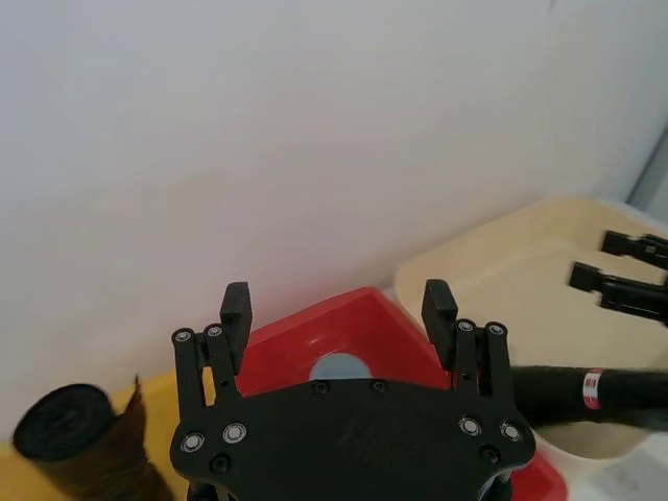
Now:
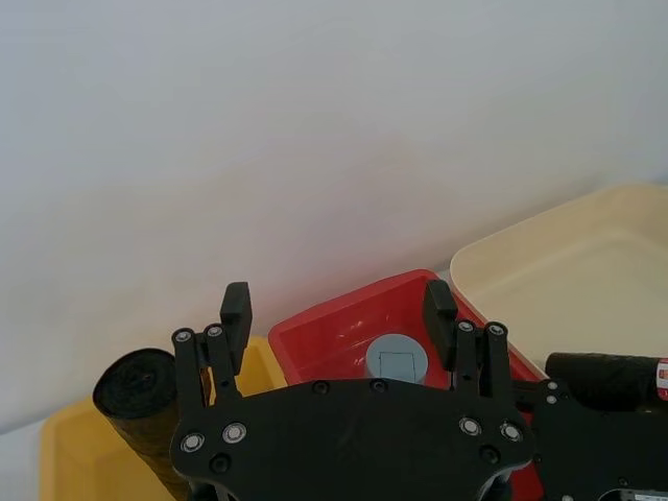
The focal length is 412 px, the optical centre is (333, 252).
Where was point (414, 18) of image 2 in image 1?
[310, 62]
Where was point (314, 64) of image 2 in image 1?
[211, 105]
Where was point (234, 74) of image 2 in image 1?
[124, 115]
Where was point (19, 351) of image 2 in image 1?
out of view
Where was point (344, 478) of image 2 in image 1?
on the gripper
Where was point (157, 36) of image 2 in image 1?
[33, 77]
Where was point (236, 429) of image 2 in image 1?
on the gripper
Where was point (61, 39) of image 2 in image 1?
out of view
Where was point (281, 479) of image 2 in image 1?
on the gripper
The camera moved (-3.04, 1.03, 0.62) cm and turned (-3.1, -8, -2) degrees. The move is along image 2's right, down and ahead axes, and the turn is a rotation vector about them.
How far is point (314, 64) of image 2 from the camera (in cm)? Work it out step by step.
Match in image 1: (211, 105)
Lens distortion: small
With the camera's turn undone = (211, 105) rotated by (3.1, 8, 2) degrees = (275, 81)
Disparity in x = 275 - 314 = -39 px
Pixels from centre = 275 - 333 = -58 px
Depth = (focal length * move right - pixels from centre * move ahead) / disparity = (412 * (-3.04) - (-58) * 0.62) / (-39) = (-1252.48 - (-35.96)) / (-39) = -1216.52 / (-39) = 31.2 cm
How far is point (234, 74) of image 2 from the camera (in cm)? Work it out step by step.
Match in image 1: (124, 115)
Lens distortion: small
With the camera's turn undone = (124, 115) rotated by (3.1, 8, 2) degrees = (194, 92)
Disparity in x = 194 - 234 = -40 px
Pixels from centre = 194 - 333 = -139 px
Depth = (focal length * move right - pixels from centre * move ahead) / disparity = (412 * (-3.04) - (-139) * 0.62) / (-40) = (-1252.48 - (-86.18)) / (-40) = -1166.3 / (-40) = 29.2 cm
